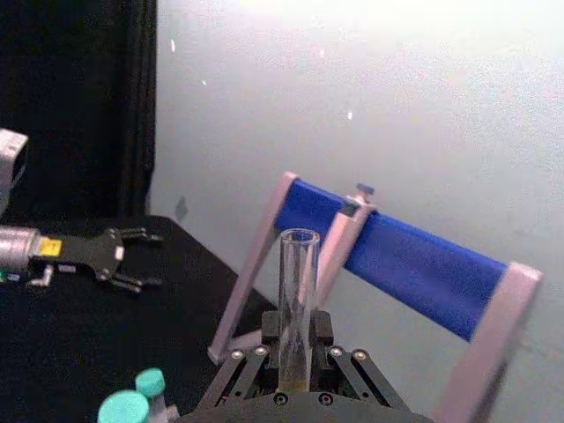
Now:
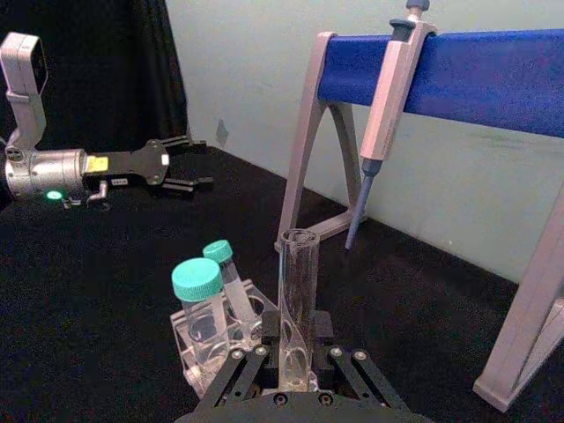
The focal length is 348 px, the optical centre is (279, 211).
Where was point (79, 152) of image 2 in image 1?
[34, 232]
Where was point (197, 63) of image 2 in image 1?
[173, 141]
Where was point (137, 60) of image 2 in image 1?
[115, 123]
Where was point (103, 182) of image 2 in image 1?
[49, 267]
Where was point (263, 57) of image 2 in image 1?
[234, 158]
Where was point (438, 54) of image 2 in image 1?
[376, 233]
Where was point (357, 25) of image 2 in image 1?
[320, 163]
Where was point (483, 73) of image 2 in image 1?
[407, 259]
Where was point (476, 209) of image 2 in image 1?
[397, 349]
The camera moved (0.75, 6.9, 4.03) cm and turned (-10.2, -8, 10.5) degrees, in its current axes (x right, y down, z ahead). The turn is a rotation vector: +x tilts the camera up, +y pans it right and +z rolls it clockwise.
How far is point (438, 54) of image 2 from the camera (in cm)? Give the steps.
In image 1: (376, 233)
Lens distortion: small
Without the rotation = (376, 233) rotated by (10.2, 8, -10.5) degrees = (429, 147)
Shift in y = 147 - 54 = 93 px
Pixels from centre = 147 - 211 = -64 px
Depth = (focal length * move down - pixels from centre * move ahead) / shift = (348 * 6.9 - (-64) * 4.03) / 93 = (2401.2 - (-257.92)) / 93 = 2659.12 / 93 = 28.6 cm
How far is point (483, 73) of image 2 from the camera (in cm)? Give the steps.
In image 1: (407, 259)
Lens distortion: small
Without the rotation = (407, 259) rotated by (10.2, 8, -10.5) degrees = (466, 168)
Shift in y = 168 - 73 = 95 px
Pixels from centre = 168 - 211 = -43 px
Depth = (focal length * move down - pixels from centre * move ahead) / shift = (348 * 6.9 - (-43) * 4.03) / 95 = (2401.2 - (-173.29)) / 95 = 2574.49 / 95 = 27.1 cm
